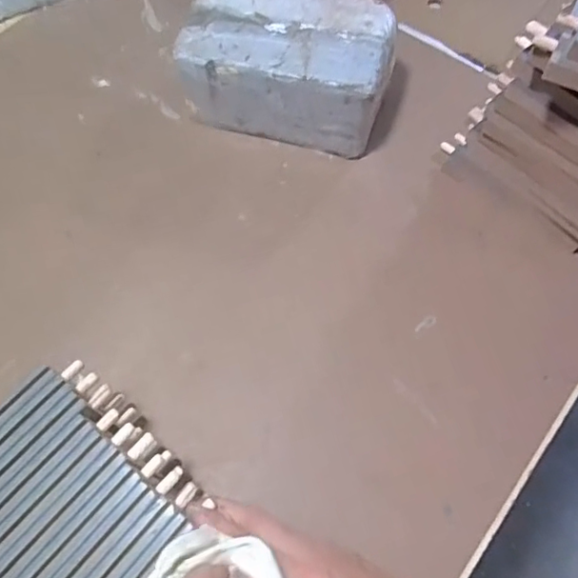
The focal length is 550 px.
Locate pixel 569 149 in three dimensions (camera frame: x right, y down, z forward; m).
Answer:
(0.232, -0.115, 0.447)

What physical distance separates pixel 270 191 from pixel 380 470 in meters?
0.291

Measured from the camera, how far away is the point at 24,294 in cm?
52.2

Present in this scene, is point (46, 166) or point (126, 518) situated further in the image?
point (46, 166)

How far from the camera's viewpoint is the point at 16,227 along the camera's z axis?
0.551 meters

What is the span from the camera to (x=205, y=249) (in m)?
0.545

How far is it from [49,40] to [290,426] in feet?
1.792

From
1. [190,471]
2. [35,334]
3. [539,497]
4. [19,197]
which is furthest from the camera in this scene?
[539,497]

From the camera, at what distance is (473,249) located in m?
0.523

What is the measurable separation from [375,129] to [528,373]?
0.972 ft

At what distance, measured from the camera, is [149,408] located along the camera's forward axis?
0.474 meters

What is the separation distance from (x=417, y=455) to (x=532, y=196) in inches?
10.41

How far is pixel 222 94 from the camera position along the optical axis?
0.550m

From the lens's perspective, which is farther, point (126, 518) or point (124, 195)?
point (124, 195)

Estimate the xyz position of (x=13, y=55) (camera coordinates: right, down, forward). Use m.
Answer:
(-0.328, -0.278, 0.649)

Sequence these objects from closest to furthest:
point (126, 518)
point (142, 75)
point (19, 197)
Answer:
point (126, 518)
point (19, 197)
point (142, 75)

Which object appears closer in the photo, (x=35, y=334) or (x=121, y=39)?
(x=35, y=334)

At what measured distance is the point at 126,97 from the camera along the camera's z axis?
2.051 feet

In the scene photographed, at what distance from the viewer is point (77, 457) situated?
347 mm

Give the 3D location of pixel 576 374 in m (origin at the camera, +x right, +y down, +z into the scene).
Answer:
(0.251, 0.075, 0.477)

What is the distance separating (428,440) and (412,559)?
0.091 metres

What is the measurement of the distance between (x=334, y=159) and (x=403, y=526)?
36.3cm

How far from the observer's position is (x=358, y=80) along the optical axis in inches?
19.63
